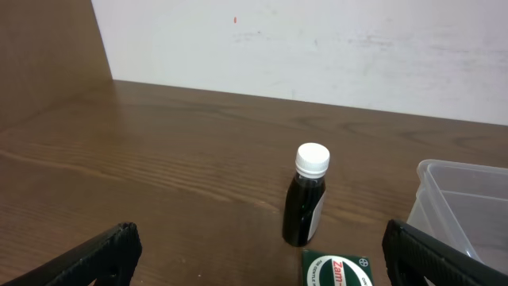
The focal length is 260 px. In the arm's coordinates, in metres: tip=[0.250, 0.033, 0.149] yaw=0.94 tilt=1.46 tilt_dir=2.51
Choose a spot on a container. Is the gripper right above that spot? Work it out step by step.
Container: at (479, 202)
Spot straight below the gripper: below the image
Error right in the image ≈ 0.241 m
Error up in the image ≈ 0.135 m
Image right, in the arm's axes = (cos(yaw), sin(yaw)) = (cos(0.94), sin(0.94)) = (0.590, 0.808)
Image up, in the arm's axes = (-sin(yaw), cos(yaw)) = (-0.808, 0.590)
Move = error right × image right + error up × image up = 0.241 × (0.590, 0.808) + 0.135 × (-0.808, 0.590) = (0.033, 0.274) m
Target = tip + move = (0.250, 0.033) + (0.033, 0.274) = (0.283, 0.307) m
Length of the move = √(0.033² + 0.274²) = 0.276 m
Lined up (within 0.02 m)? 0.276 ≥ 0.02, so no
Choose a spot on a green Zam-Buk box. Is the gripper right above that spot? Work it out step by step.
Green Zam-Buk box: at (329, 270)
Spot straight below the gripper: below the image
Error right in the image ≈ 0.071 m
Error up in the image ≈ 0.071 m
Image right, in the arm's axes = (cos(yaw), sin(yaw)) = (cos(0.94), sin(0.94)) = (0.590, 0.808)
Image up, in the arm's axes = (-sin(yaw), cos(yaw)) = (-0.808, 0.590)
Move = error right × image right + error up × image up = 0.071 × (0.590, 0.808) + 0.071 × (-0.808, 0.590) = (-0.015, 0.099) m
Target = tip + move = (0.250, 0.033) + (-0.015, 0.099) = (0.235, 0.132) m
Length of the move = √((-0.015)² + 0.099²) = 0.100 m
Lined up (within 0.02 m)? 0.100 ≥ 0.02, so no
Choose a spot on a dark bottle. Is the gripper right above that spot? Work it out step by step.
Dark bottle: at (307, 187)
Spot straight below the gripper: below the image
Error right in the image ≈ 0.051 m
Error up in the image ≈ 0.120 m
Image right, in the arm's axes = (cos(yaw), sin(yaw)) = (cos(0.94), sin(0.94)) = (0.590, 0.808)
Image up, in the arm's axes = (-sin(yaw), cos(yaw)) = (-0.808, 0.590)
Move = error right × image right + error up × image up = 0.051 × (0.590, 0.808) + 0.120 × (-0.808, 0.590) = (-0.067, 0.112) m
Target = tip + move = (0.250, 0.033) + (-0.067, 0.112) = (0.183, 0.145) m
Length of the move = √((-0.067)² + 0.112²) = 0.131 m
Lined up (within 0.02 m)? 0.131 ≥ 0.02, so no
